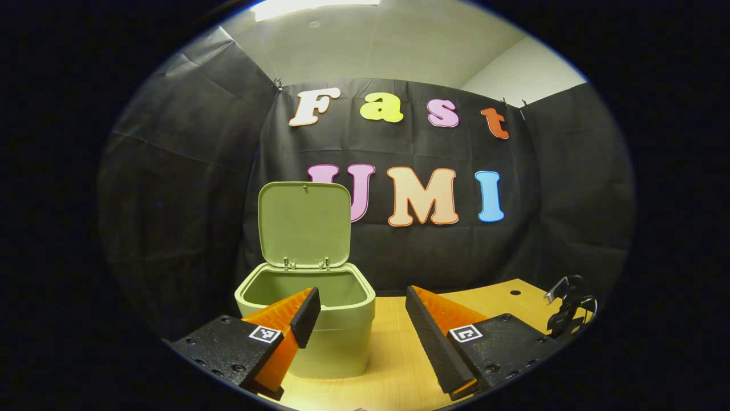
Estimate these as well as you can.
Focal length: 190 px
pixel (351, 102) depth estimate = 80.0 cm
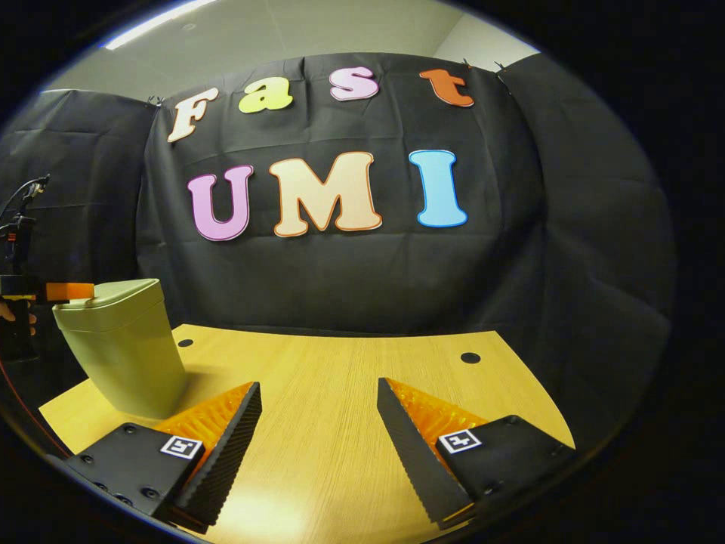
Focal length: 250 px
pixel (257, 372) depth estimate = 48.0 cm
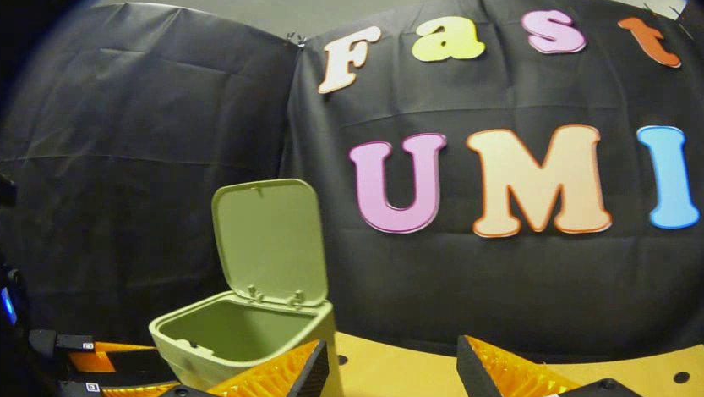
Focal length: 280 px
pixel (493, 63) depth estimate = 65.7 cm
